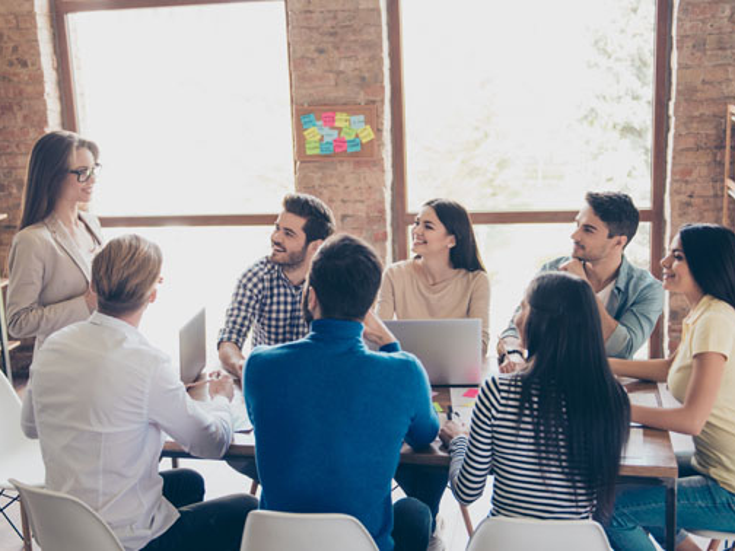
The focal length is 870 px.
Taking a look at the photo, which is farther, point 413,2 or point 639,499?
point 413,2

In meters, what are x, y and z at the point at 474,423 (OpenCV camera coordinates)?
(0.28, 0.39, 2.27)

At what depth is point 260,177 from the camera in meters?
5.34

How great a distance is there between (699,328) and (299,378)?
3.92 ft

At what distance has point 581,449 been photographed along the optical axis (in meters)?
2.19

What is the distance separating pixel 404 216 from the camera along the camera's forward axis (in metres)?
5.19

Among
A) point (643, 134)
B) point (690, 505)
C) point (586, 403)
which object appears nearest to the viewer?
point (586, 403)

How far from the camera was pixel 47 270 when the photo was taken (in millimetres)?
3352

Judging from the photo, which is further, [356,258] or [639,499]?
[639,499]

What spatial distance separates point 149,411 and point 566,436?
1080mm

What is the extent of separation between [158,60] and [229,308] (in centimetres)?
256

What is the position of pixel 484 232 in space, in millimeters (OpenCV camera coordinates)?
(692, -254, 5150)

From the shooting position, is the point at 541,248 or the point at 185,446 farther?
the point at 541,248

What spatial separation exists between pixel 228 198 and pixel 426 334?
2.82 metres

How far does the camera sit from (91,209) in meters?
5.57

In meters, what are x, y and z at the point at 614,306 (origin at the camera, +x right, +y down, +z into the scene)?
(0.95, 0.12, 3.36)

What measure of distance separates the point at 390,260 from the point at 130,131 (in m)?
1.85

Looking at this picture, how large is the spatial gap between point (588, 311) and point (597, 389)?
0.65 ft

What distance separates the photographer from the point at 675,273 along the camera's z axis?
8.95 feet

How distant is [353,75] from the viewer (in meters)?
4.92

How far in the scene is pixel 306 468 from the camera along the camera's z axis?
2.12 meters

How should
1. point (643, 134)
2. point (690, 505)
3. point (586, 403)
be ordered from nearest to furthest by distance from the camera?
point (586, 403), point (690, 505), point (643, 134)
